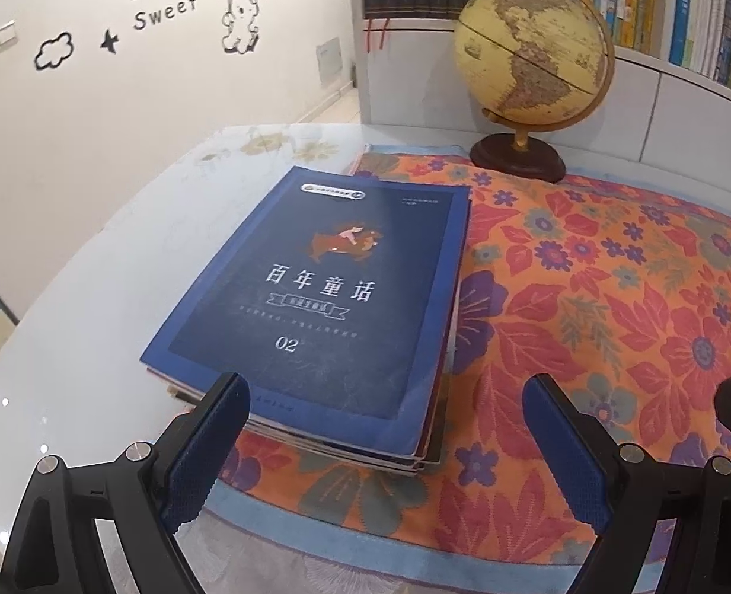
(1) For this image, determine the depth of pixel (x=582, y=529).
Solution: 6.1 inches, roughly.
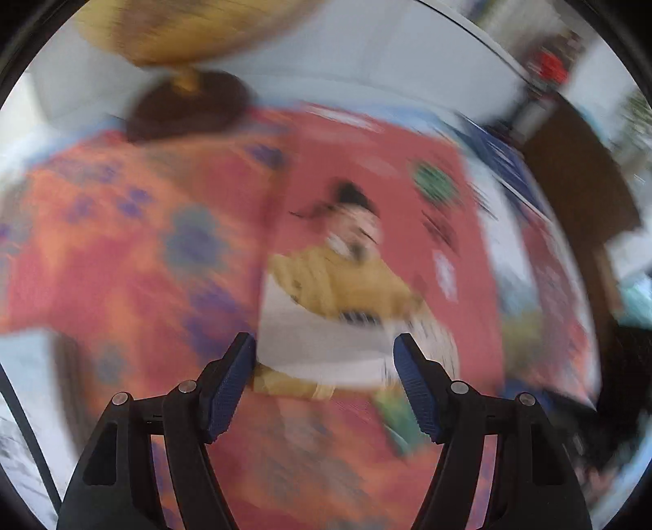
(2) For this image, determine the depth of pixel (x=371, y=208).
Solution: 6.3 inches, roughly.
